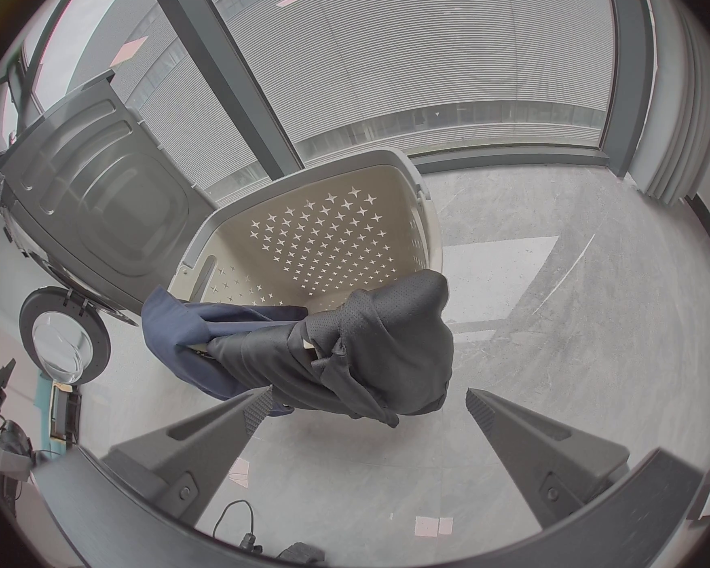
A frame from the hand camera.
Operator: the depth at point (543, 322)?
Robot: 36.7 cm.
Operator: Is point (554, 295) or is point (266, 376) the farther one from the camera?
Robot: Point (554, 295).
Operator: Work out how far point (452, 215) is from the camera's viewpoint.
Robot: 61.5 cm.
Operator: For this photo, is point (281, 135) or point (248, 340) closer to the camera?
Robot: Point (248, 340).
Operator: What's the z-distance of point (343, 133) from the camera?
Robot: 73.3 cm.
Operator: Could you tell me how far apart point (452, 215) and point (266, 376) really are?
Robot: 65.9 cm.
